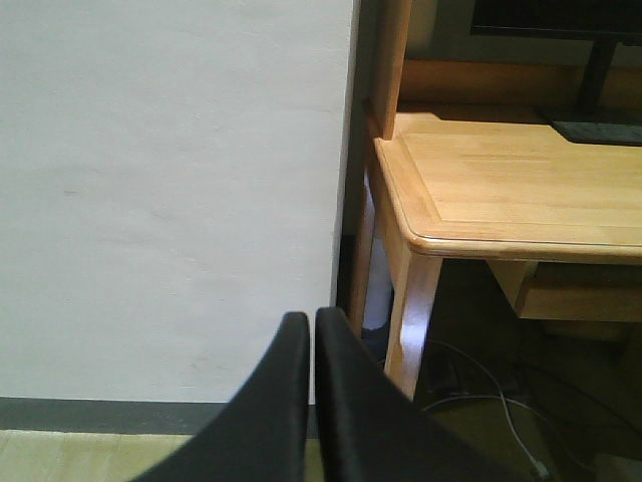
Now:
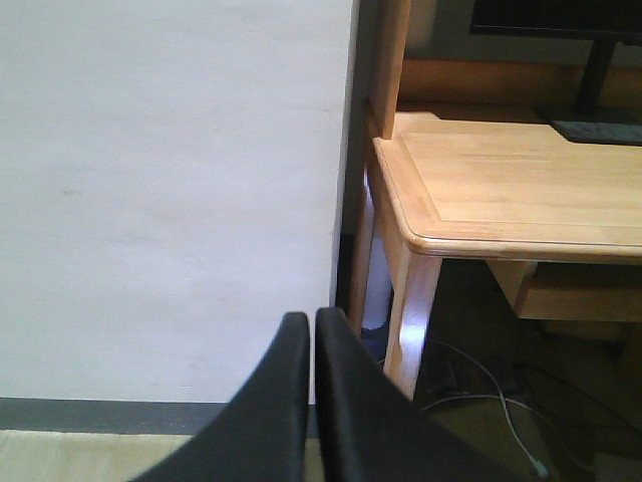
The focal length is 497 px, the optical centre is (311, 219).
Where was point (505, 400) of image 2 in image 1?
[505, 400]
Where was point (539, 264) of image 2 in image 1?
[539, 264]
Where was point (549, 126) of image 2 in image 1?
[549, 126]
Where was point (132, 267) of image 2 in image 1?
[134, 267]
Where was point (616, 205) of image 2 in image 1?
[616, 205]
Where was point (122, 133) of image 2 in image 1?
[124, 133]
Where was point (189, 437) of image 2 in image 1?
[189, 437]
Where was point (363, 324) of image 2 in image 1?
[364, 325]
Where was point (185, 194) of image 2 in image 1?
[186, 194]
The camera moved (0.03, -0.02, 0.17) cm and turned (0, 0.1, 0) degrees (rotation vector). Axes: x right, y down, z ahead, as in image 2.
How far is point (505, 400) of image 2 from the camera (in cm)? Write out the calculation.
Same point in image 1: (505, 400)
Lens distortion: small
Corrected for the turn = (505, 400) rotated by (0, -0.1, 0) degrees = (504, 400)
Shift in x = 504 - 505 = -1 px, too small to triangulate
Depth ≈ 114.3 cm
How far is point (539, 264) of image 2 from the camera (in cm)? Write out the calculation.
Same point in image 1: (539, 264)
Lens distortion: small
Corrected for the turn = (539, 264) rotated by (0, -0.1, 0) degrees = (538, 264)
Shift in x = 538 - 539 = -1 px, too small to triangulate
Depth ≈ 58.3 cm
